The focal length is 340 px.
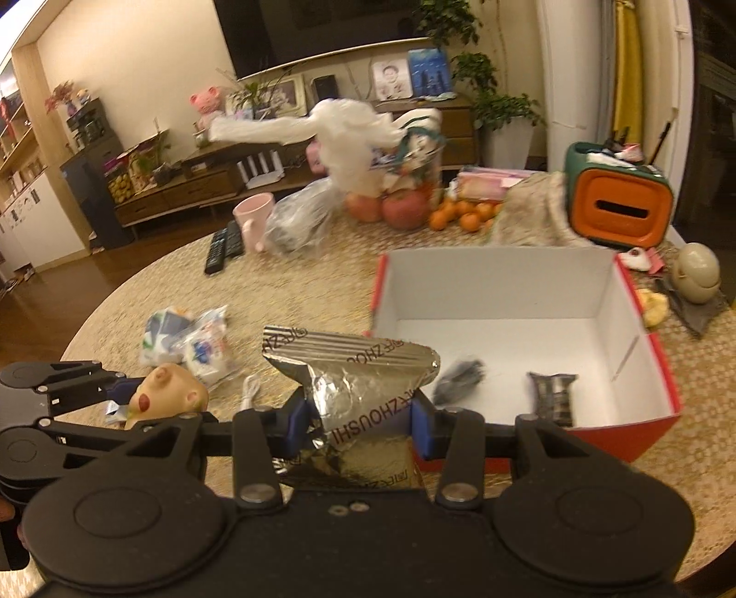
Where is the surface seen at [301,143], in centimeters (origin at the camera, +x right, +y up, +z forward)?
(-36.3, 102.9, 187.3)

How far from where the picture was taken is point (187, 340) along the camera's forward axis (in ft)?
1.388

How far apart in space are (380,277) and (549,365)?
22.1 centimetres

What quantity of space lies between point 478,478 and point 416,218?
0.566 meters

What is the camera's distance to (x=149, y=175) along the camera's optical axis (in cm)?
200.0

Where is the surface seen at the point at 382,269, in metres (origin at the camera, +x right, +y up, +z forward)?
(0.023, 0.048, 0.366)

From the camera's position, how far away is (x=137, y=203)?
6.544 feet

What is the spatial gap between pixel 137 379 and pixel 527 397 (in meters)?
0.360

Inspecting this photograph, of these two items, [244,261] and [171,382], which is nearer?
[171,382]

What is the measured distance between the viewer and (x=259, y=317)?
52.0 centimetres

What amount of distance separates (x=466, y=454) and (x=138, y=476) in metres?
0.070

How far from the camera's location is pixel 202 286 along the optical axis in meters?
0.626

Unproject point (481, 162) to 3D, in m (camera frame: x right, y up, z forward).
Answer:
(0.625, 0.789, 1.582)

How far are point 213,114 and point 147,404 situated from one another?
2242 mm

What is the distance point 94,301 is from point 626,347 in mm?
2585

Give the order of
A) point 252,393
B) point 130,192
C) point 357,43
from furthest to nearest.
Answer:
point 130,192
point 357,43
point 252,393

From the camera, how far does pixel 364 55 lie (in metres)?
1.500

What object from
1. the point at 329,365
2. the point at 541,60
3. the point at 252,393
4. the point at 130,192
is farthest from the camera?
the point at 130,192

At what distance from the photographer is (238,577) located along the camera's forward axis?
36 mm

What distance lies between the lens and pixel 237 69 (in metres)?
1.540

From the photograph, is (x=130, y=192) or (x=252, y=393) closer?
(x=252, y=393)

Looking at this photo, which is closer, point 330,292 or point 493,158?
point 330,292

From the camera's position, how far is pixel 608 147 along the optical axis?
42.5 centimetres
